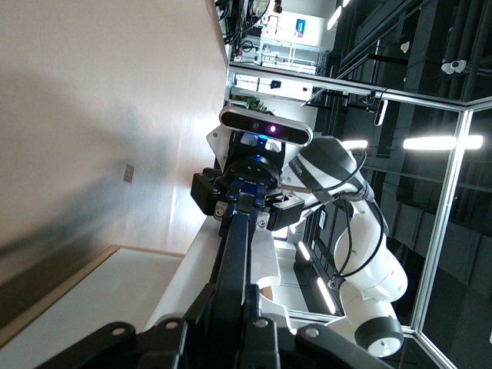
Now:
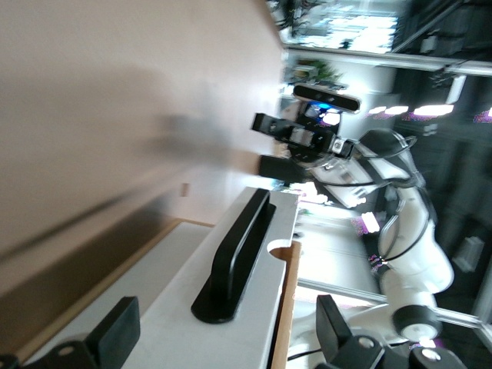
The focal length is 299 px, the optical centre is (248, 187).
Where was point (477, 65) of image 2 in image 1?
[396, 93]
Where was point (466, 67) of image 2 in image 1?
[388, 94]
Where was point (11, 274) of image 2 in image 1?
out of view
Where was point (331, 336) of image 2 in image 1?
on the gripper
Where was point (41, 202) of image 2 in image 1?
out of view
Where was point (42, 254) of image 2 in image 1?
out of view
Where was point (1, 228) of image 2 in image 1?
out of view
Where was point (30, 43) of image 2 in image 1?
out of view
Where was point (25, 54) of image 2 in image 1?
out of view
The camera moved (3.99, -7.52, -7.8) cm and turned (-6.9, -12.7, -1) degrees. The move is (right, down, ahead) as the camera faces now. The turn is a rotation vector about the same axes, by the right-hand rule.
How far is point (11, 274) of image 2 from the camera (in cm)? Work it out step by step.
In image 1: out of view, so can't triangulate
Estimated depth ~ 21.5 cm
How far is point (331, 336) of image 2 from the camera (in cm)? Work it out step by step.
In image 1: it moves with the camera, so can't triangulate
Estimated depth ~ 12.0 cm
